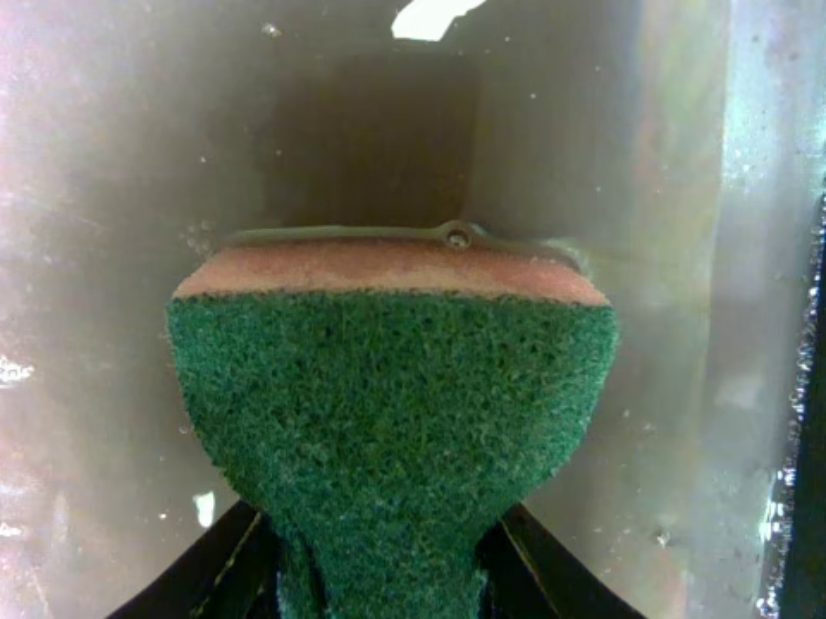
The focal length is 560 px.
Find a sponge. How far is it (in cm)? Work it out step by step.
Pixel: (391, 361)
Opposite edges: (197, 429), (584, 429)
Apparent size = 584 - 197 = 387 px
True size: about 5.0 cm
Distance from the camera = focal length * true size / apparent size = 560 * 5.0 / 387 = 7.2 cm
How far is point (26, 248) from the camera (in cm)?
8.9
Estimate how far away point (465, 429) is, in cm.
7.0
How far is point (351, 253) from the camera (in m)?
0.08
